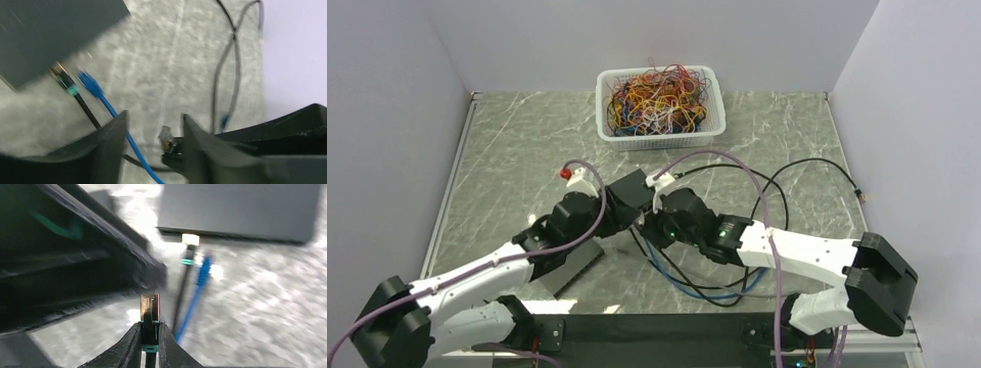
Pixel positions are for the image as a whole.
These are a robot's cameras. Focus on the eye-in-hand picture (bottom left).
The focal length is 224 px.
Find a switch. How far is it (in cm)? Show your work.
Position in the image: (239, 201)
Edge pixels: (161, 196), (318, 206)
Size in the image = √((318 − 161)² + (206 − 196)²) = 157 px
True size ≈ 15.4 cm
Depth = focal length × true size / size in the image = 224 × 15.4 / 157 = 22.0 cm
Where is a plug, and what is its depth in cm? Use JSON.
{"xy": [149, 304], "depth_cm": 13.9}
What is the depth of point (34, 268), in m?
0.089
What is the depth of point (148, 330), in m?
0.137
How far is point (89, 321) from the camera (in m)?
0.287
